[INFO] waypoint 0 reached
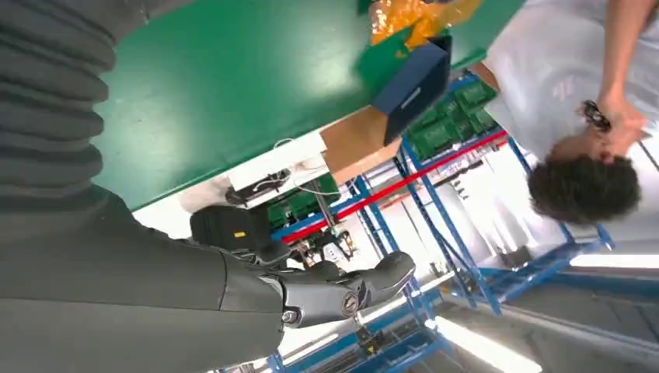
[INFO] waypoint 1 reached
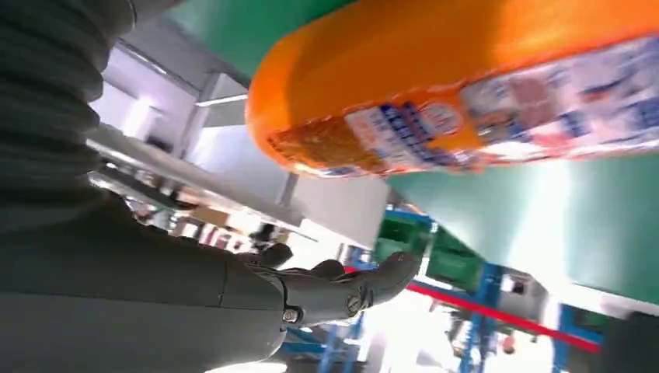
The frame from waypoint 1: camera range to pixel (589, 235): 0.34 meters.
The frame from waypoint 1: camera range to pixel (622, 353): 0.75 meters.
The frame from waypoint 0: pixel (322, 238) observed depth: 3.97 meters.
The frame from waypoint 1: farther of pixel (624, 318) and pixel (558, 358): Pixel (558, 358).
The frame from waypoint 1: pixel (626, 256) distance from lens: 0.37 meters.
